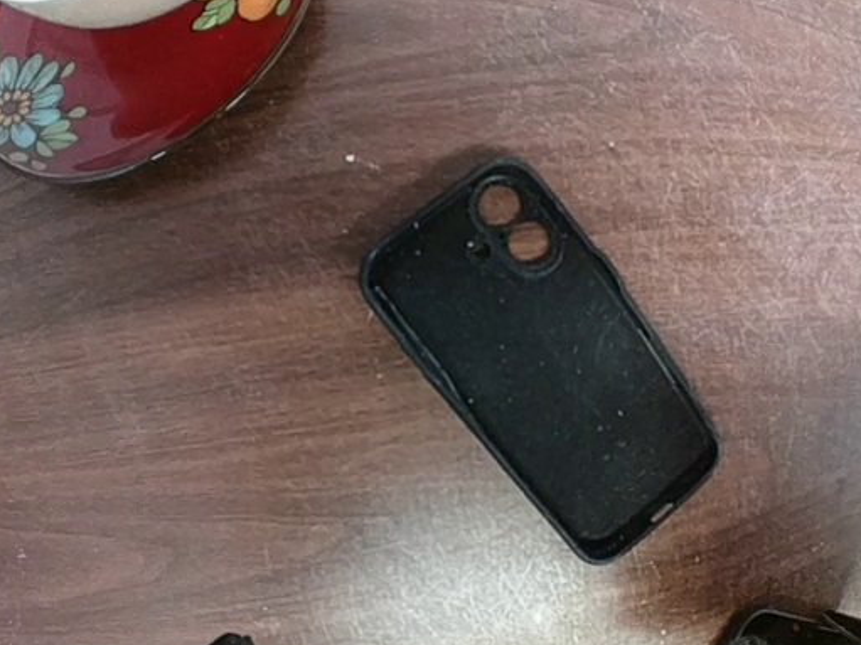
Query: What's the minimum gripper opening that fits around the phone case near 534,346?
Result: 79 mm
